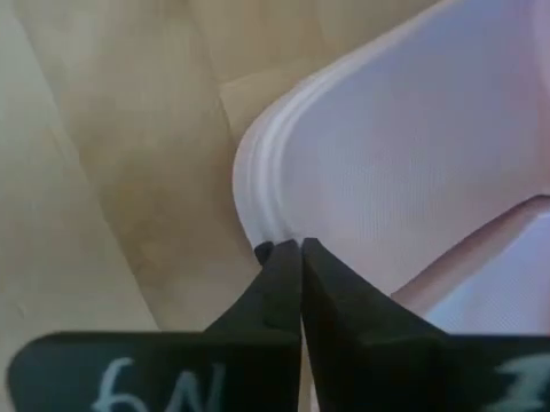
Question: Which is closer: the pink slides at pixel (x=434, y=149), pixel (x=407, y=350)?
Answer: pixel (x=407, y=350)

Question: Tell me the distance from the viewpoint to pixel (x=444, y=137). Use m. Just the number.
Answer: 0.159

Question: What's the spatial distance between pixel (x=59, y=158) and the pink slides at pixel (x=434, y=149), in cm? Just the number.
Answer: 13.9

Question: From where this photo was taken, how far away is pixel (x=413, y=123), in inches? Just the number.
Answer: 5.9

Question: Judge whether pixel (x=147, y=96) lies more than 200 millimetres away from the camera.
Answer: no

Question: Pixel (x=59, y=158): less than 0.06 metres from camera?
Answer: no

